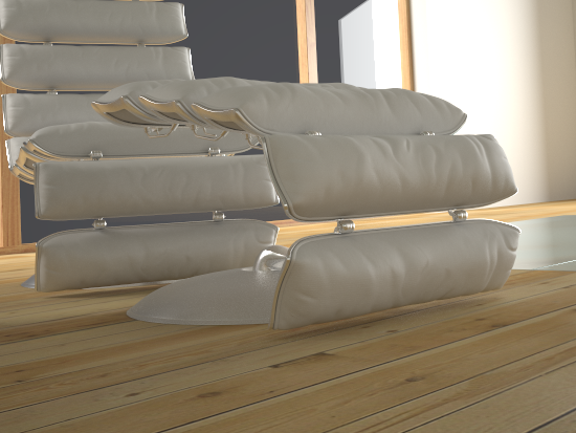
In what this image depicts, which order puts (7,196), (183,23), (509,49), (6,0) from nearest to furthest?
(6,0) < (183,23) < (7,196) < (509,49)

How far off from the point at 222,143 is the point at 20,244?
183cm

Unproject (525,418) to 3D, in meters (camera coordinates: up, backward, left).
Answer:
(-0.19, -0.87, -0.22)

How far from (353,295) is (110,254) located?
86 centimetres

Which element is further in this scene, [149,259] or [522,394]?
[149,259]

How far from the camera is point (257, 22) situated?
4.86 metres

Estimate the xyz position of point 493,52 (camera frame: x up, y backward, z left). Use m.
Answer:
(1.14, -6.36, -1.44)

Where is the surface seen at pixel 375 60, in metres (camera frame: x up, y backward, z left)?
(0.95, -5.61, -0.53)

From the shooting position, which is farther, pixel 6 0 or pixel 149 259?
pixel 6 0

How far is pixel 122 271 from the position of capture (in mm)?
2122

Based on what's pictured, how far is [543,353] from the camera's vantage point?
116cm

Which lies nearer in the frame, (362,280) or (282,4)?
(362,280)

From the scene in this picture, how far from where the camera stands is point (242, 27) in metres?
4.78

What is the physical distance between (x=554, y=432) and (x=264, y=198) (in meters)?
1.46

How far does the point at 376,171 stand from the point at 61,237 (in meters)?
0.93

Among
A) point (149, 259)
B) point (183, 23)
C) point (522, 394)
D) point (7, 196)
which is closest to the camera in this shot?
point (522, 394)

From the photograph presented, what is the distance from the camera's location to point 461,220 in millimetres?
1626

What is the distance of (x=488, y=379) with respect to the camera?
40.9 inches

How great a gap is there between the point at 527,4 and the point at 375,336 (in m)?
5.89

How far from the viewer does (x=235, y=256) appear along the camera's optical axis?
2218mm

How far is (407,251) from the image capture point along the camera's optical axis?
1.49 metres

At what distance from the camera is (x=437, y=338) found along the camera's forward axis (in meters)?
1.32

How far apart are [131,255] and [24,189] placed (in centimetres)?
190
